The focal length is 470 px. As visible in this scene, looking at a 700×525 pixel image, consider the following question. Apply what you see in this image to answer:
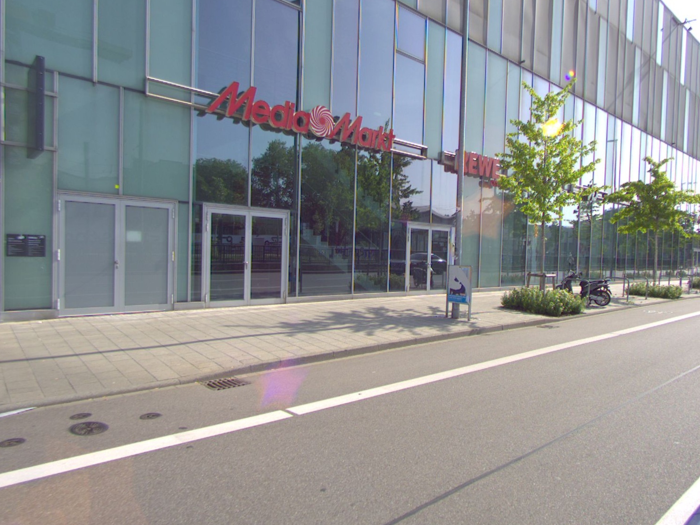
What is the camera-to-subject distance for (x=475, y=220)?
714 inches

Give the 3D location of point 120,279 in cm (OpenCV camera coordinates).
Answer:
(-485, 36, 987)

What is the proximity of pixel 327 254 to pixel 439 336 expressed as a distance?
29934 mm

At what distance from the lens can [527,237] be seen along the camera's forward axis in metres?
20.4

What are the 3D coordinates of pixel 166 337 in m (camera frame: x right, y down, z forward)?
(-3.14, 1.22, 7.97)

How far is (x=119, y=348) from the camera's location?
7.07m

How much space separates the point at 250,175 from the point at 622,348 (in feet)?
28.8

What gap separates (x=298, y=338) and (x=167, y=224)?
4.46 meters

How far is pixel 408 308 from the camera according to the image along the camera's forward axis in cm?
1224

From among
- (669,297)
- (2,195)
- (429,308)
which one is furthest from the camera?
(669,297)

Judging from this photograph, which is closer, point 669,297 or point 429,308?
point 429,308

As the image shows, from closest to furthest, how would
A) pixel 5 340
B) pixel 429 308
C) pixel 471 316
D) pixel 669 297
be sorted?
pixel 5 340 → pixel 471 316 → pixel 429 308 → pixel 669 297

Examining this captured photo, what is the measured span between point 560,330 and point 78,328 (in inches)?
382

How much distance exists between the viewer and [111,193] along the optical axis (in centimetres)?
967

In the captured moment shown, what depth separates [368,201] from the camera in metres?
20.2

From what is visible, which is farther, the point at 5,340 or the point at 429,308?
the point at 429,308

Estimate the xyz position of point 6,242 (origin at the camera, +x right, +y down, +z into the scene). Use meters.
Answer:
(-6.31, -0.36, 8.56)

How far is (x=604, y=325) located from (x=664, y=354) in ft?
12.5

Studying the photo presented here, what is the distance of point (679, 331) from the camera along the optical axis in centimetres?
1026

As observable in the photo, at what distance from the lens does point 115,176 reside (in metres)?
9.72

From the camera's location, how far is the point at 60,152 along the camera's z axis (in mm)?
9086

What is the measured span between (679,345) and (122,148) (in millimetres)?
11531

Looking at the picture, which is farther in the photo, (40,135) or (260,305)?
(260,305)
